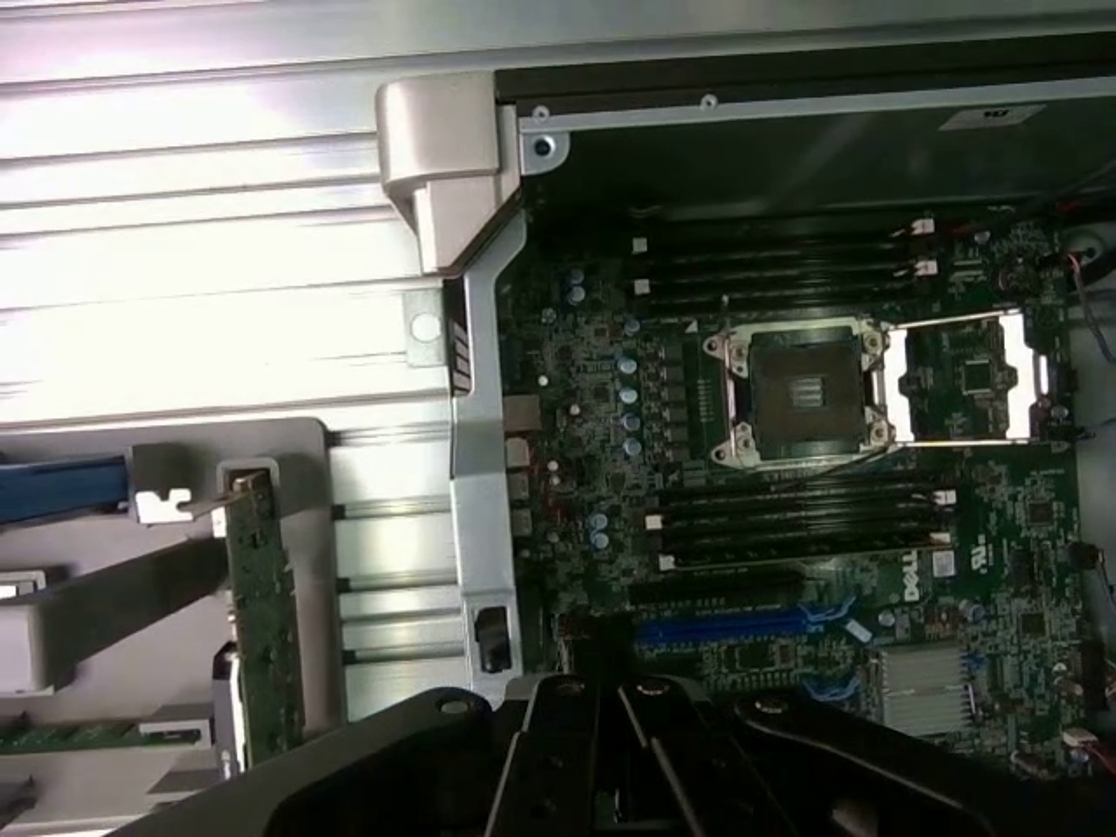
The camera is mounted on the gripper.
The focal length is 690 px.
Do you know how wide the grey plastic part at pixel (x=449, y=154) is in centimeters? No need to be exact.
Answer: around 4 centimeters
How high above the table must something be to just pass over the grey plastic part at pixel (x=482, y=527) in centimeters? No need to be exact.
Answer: around 17 centimeters
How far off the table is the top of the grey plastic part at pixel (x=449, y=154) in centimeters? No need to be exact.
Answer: around 17 centimeters
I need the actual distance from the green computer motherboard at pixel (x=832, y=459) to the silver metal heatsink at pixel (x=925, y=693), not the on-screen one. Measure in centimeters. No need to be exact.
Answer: around 13 centimeters
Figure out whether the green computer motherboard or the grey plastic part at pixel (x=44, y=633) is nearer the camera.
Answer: the grey plastic part
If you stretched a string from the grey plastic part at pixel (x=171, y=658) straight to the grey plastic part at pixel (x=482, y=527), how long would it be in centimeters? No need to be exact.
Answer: around 26 centimeters
